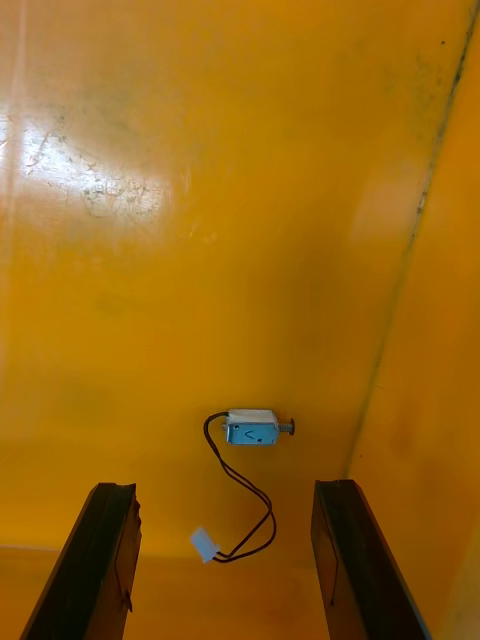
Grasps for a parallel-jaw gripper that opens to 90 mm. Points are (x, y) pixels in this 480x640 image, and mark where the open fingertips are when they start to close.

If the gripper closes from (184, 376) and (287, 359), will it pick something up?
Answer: No

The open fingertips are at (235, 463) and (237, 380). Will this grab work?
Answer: Yes

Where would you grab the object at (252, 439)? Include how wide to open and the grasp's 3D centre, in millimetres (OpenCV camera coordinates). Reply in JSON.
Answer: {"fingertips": [[248, 457], [252, 387]], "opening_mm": 32, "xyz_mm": [9, 47, 165]}

